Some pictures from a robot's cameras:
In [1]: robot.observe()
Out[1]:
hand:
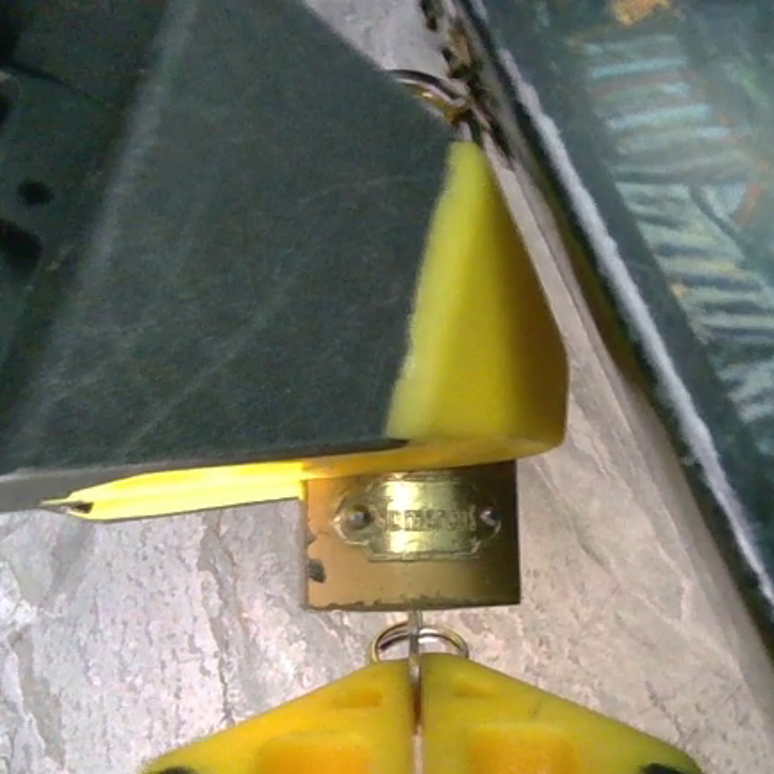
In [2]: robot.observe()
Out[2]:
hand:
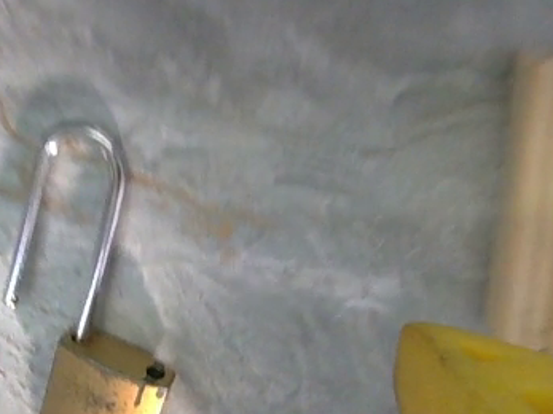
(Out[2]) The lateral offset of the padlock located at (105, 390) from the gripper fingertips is 20 mm left.
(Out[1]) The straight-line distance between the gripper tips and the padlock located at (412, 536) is 28 mm.
